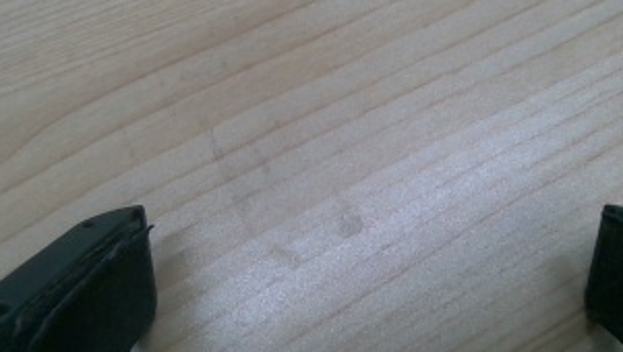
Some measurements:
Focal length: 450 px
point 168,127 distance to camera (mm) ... 113
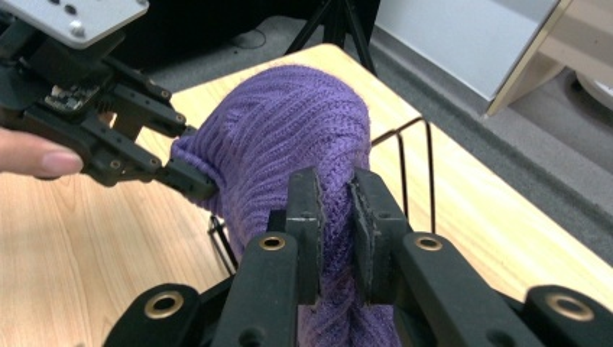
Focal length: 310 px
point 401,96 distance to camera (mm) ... 1433
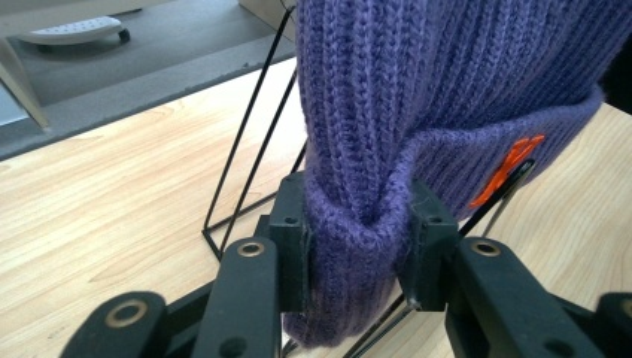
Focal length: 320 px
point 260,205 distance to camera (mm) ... 311
